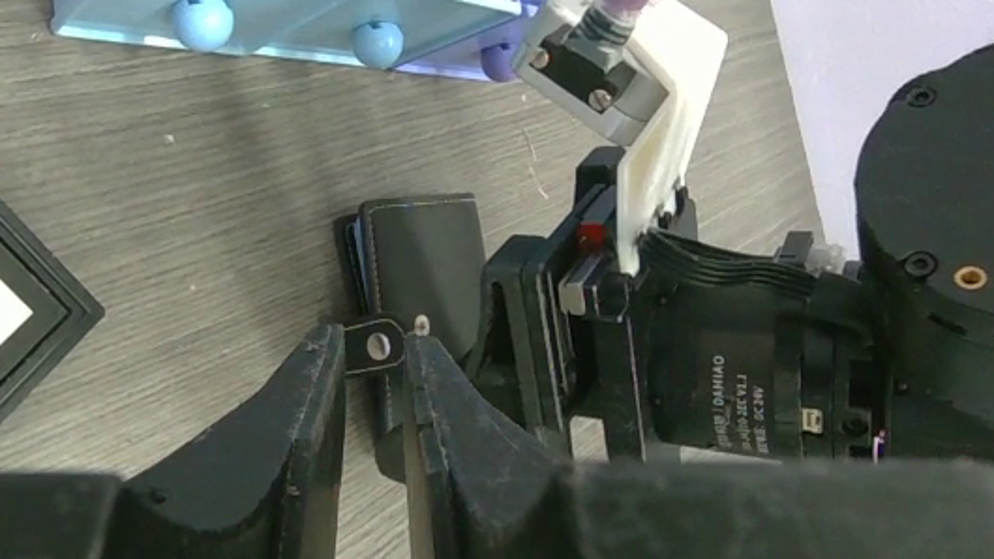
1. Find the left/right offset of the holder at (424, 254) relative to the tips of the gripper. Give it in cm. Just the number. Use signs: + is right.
2.0
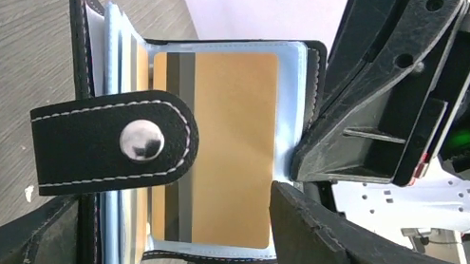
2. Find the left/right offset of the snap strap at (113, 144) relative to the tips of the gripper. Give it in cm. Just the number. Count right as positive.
-1.6
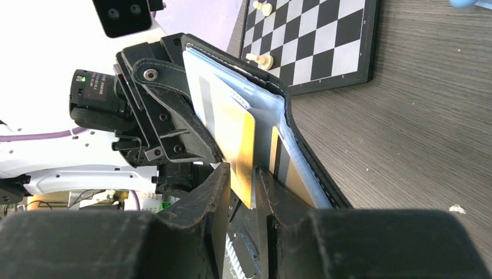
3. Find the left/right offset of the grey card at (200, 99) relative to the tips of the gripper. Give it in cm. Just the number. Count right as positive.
-2.6
